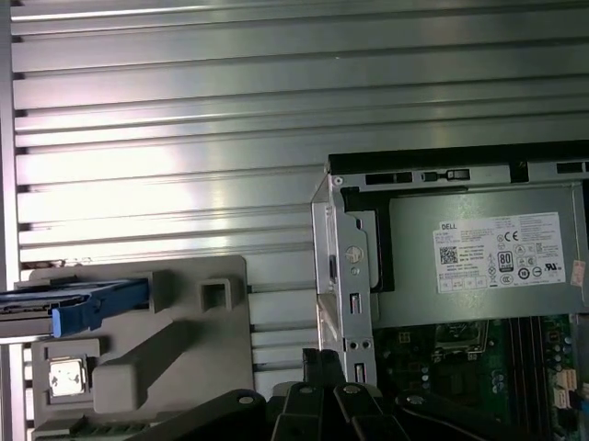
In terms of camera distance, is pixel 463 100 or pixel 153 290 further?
pixel 463 100

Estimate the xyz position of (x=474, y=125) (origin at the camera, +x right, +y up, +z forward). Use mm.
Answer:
(190, 106, 382)

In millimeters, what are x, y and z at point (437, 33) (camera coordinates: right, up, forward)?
(153, 205, 385)

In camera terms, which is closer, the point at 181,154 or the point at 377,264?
the point at 377,264

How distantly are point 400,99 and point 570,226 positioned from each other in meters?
0.219

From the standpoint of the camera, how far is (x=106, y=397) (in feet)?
0.726

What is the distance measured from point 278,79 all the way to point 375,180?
0.225 metres

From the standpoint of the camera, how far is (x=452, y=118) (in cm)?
38.2

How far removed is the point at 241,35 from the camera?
0.383 m

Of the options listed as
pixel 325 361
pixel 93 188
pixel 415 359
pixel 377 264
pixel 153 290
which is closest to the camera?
pixel 325 361

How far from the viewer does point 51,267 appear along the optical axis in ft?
1.207

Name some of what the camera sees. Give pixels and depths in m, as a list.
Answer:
- grey holder (185, 359): 0.361 m
- power supply (479, 249): 0.216 m

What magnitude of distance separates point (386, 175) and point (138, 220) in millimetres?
270

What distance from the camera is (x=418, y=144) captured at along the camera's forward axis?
380 mm

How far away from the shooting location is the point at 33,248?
1.214 feet

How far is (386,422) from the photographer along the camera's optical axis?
9.1cm

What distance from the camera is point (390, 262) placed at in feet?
0.669

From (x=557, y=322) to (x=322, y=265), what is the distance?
23.9 centimetres
